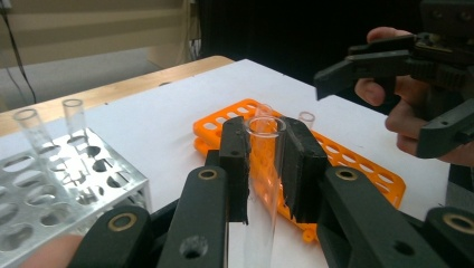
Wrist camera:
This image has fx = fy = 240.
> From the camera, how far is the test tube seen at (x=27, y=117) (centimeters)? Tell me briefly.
The z-distance from the camera to the test tube seen at (x=27, y=117) is 18.7 cm.
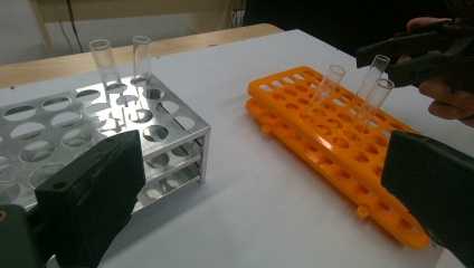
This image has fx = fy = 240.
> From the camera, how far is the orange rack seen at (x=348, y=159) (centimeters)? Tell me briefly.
The z-distance from the camera to the orange rack seen at (x=348, y=159) is 23.0 cm.
